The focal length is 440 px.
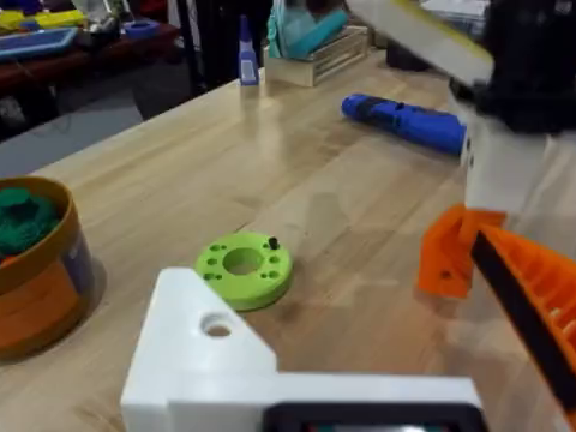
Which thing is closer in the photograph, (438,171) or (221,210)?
(221,210)

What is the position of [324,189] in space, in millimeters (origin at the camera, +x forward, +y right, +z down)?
(526, 44, -32)

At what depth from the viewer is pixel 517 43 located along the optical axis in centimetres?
22.9

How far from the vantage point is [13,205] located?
34.0 cm

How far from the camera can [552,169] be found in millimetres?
540

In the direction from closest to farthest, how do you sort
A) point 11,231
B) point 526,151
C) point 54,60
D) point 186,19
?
1. point 526,151
2. point 11,231
3. point 54,60
4. point 186,19

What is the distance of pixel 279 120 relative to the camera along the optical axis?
26.92 inches

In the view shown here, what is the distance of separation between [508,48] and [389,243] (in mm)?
240

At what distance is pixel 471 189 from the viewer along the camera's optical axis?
0.279 meters

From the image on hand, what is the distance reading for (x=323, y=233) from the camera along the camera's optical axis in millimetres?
460

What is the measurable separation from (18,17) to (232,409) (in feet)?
6.715

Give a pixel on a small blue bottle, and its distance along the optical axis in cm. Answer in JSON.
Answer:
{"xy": [247, 63], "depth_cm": 77.9}

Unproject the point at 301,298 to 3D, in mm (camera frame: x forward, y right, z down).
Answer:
(390, 12, 74)

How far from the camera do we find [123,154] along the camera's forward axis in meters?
0.619

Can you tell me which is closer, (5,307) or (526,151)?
(526,151)

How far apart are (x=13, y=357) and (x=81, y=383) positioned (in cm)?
6.5

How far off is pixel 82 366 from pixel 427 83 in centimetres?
68.9

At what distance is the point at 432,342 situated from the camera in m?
0.350
